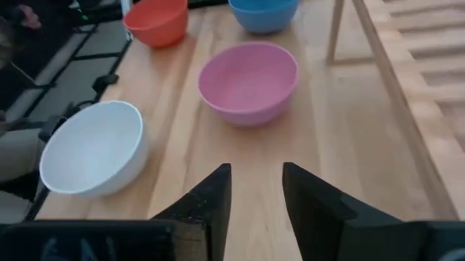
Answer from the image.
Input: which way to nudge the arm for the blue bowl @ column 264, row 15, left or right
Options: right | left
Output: right
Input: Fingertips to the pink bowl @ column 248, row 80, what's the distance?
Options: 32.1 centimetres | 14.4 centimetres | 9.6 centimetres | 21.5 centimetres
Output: 32.1 centimetres
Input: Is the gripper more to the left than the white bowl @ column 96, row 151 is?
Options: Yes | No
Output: No
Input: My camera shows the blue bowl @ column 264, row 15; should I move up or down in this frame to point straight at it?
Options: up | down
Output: up
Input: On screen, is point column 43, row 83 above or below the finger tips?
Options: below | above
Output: above
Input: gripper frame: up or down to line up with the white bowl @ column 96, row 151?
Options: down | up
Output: down
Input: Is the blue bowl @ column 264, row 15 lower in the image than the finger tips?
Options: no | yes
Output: no
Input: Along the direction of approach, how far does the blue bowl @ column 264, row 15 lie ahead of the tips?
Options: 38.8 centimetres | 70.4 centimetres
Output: 38.8 centimetres
